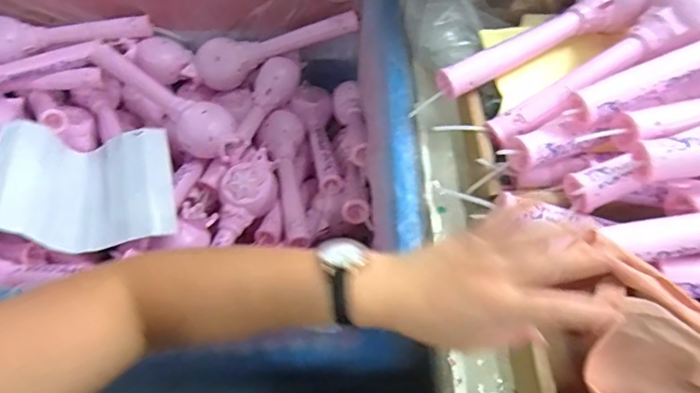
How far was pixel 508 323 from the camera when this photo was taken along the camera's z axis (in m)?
0.333

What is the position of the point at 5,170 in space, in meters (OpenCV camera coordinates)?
(-0.453, -0.034, 0.663)

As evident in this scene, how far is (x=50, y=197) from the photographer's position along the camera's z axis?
67.6 cm

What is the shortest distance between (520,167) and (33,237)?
0.592 m

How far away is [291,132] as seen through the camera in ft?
2.849

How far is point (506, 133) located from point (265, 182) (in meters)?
0.388

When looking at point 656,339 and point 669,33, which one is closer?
point 656,339

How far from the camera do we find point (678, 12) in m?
0.502

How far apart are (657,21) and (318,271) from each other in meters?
0.436

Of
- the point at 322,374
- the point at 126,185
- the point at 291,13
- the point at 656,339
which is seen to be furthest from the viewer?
the point at 291,13

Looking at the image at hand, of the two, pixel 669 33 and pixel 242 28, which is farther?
pixel 242 28

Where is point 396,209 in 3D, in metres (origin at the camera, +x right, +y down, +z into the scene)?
(0.047, 0.013, 0.512)

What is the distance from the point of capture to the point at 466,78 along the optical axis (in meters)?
0.552

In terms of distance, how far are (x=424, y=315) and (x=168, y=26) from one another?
2.480 ft

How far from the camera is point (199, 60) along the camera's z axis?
87.3 centimetres

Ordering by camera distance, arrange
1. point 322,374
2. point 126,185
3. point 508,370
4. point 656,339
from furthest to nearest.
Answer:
point 126,185, point 322,374, point 508,370, point 656,339

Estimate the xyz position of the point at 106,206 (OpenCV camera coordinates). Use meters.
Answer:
(-0.349, 0.015, 0.722)

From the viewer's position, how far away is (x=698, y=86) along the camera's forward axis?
51.2cm

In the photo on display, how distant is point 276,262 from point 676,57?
1.356 ft

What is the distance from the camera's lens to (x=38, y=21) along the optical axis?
0.849 meters

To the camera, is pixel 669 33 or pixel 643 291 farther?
pixel 669 33

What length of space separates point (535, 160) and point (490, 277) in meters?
0.192

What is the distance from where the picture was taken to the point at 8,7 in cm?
81.6
